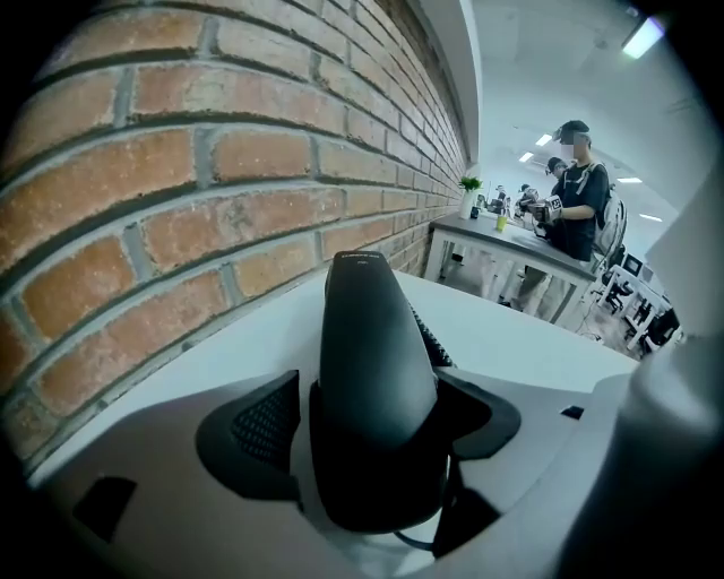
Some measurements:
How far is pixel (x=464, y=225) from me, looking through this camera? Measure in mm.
733 mm or so.
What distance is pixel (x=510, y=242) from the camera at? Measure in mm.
Around 546 mm.
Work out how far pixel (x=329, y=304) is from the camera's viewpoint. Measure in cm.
Estimated at 11.6 cm.
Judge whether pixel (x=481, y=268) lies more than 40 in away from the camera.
yes
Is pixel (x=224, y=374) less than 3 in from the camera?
no
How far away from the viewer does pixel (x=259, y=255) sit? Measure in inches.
Maybe 6.2 in.
